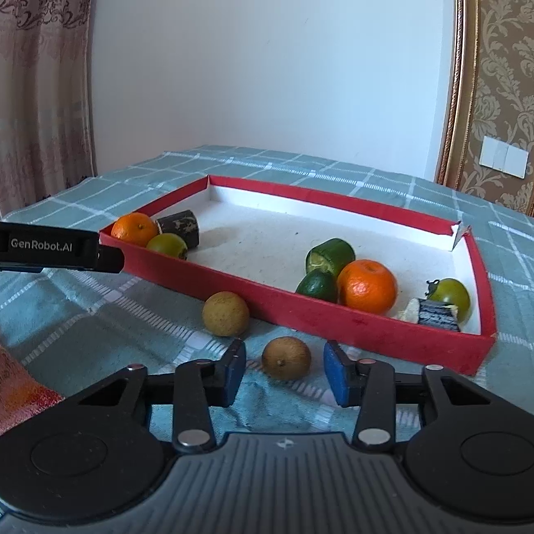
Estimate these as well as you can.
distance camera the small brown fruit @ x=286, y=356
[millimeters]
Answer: 153 mm
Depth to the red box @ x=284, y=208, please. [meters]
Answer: 0.353 m
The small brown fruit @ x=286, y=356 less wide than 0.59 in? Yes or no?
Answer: No
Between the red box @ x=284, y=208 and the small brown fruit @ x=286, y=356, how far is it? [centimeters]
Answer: 23.2 cm
